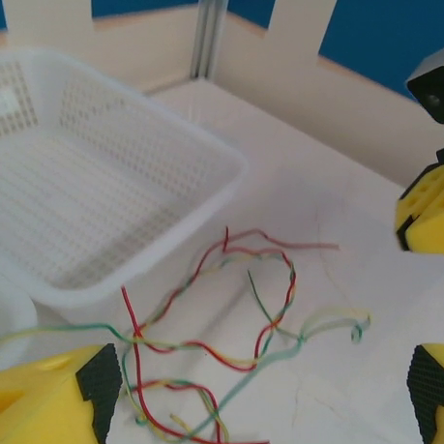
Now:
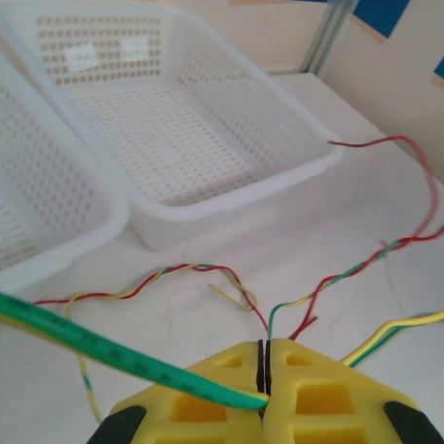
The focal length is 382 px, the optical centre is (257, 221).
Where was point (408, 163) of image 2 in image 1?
[317, 148]
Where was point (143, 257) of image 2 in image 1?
[72, 336]
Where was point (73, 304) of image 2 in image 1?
hidden
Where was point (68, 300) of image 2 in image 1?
out of view
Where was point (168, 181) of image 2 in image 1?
[78, 241]
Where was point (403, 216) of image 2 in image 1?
[325, 203]
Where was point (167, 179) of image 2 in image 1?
[77, 239]
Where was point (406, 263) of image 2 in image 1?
[339, 251]
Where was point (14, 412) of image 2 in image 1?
out of view
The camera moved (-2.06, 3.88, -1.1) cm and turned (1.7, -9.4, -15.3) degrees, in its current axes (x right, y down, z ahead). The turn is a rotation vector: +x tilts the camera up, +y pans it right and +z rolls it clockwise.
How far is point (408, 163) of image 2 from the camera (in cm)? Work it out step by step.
Match in image 1: (317, 148)
Lens distortion: small
With the camera's turn undone = (317, 148) rotated by (-1.7, 9.4, 15.3) degrees = (399, 184)
Disparity in y = 184 - 163 = 21 px
Pixels from centre = 184 - 221 = -37 px
Depth = (focal length * move down - pixels from centre * move ahead) / disparity = (382 * 3.88 - (-37) * (-1.1)) / 21 = (1482.16 - 40.7) / 21 = 1441.46 / 21 = 68.6 cm
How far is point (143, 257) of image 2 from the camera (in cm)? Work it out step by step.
Match in image 1: (72, 336)
Lens distortion: small
With the camera's turn undone = (72, 336) rotated by (-1.7, 9.4, 15.3) degrees = (119, 298)
Disparity in y = 298 - 257 = 41 px
Pixels from centre = 298 - 221 = 77 px
Depth = (focal length * move down - pixels from centre * move ahead) / disparity = (382 * 3.88 - 77 * (-1.1)) / 41 = (1482.16 - (-84.7)) / 41 = 1566.86 / 41 = 38.2 cm
